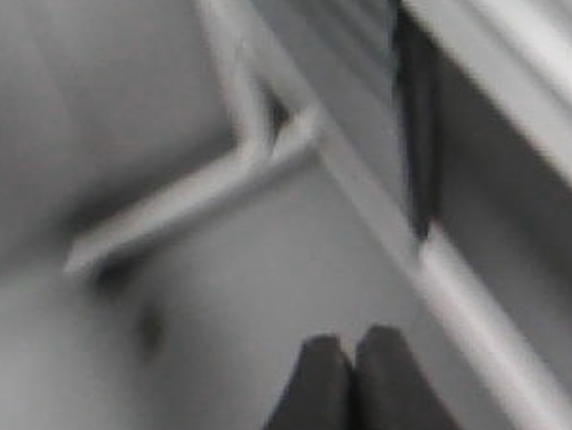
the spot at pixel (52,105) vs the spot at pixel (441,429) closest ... the spot at pixel (441,429)
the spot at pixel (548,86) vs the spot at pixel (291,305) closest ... the spot at pixel (548,86)
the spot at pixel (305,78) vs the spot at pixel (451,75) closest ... the spot at pixel (451,75)
